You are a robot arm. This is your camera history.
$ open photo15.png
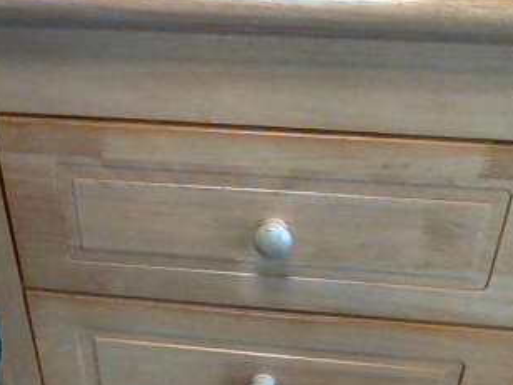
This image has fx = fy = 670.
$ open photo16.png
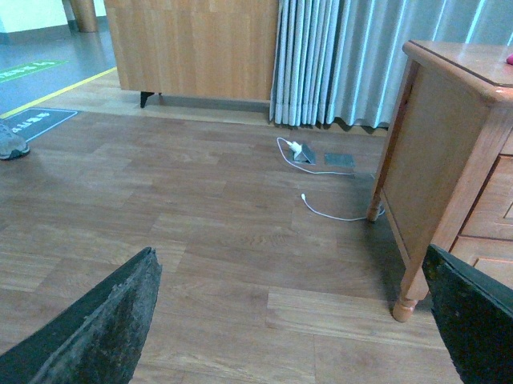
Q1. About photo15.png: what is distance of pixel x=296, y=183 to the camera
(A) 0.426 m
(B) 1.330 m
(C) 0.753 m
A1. (A)

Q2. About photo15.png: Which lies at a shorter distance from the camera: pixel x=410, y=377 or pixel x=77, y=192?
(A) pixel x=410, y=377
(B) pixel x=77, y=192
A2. (B)

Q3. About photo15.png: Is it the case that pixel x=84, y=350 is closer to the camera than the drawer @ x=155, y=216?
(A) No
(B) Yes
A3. (A)

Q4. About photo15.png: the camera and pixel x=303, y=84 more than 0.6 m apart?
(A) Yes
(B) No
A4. (B)

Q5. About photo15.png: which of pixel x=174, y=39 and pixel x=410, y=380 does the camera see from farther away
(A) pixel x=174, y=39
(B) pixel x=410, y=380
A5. (B)

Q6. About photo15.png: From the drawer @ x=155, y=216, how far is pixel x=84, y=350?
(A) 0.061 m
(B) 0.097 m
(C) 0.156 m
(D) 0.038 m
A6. (C)

